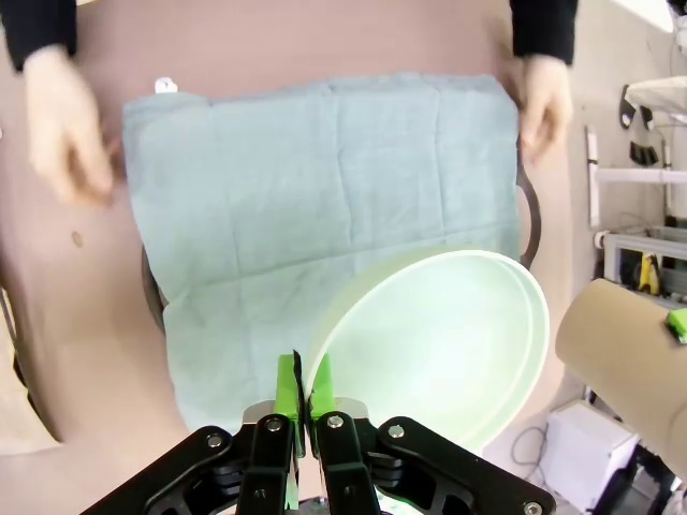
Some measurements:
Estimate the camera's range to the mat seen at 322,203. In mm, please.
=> About 365 millimeters.
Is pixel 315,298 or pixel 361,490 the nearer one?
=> Pixel 361,490.
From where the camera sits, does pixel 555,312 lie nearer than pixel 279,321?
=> No.
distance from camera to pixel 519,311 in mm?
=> About 170 millimeters.
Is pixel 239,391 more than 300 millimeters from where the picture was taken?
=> Yes.
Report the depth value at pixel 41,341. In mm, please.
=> About 314 millimeters.
